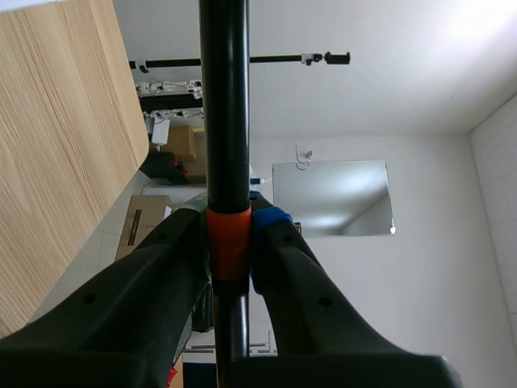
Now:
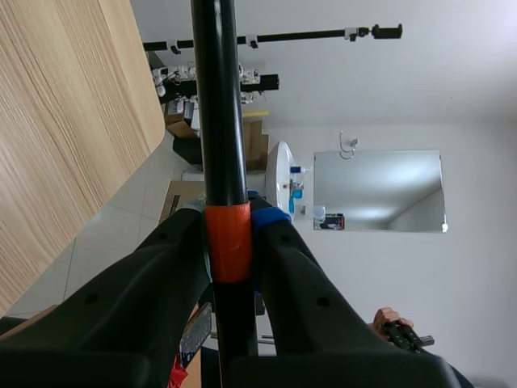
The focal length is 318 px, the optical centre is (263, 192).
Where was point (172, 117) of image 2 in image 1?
hidden
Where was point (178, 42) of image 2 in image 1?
[147, 62]
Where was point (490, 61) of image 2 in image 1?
[423, 83]
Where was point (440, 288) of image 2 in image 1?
[391, 286]
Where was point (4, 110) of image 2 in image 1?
[34, 132]
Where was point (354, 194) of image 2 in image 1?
[310, 203]
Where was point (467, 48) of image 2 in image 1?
[403, 71]
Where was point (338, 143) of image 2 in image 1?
[294, 155]
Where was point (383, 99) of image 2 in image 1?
[334, 115]
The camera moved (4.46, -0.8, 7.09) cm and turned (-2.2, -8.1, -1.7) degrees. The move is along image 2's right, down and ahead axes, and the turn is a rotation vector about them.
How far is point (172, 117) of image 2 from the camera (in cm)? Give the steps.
Same point in image 1: hidden, so can't triangulate
Estimated depth: about 193.4 cm
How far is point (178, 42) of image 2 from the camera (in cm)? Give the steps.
Same point in image 1: (147, 62)
Lens distortion: small
With the camera's turn undone = (147, 62) rotated by (2.2, 8.1, 1.7) degrees = (198, 50)
Disparity in x = 198 - 178 = 20 px
Pixels from centre = 198 - 263 = -65 px
Depth = (focal length * move right - pixels from centre * move ahead) / disparity = (318 * 4.46 - (-65) * 7.09) / 20 = (1418.28 - (-460.85)) / 20 = 1879.13 / 20 = 94.0 cm
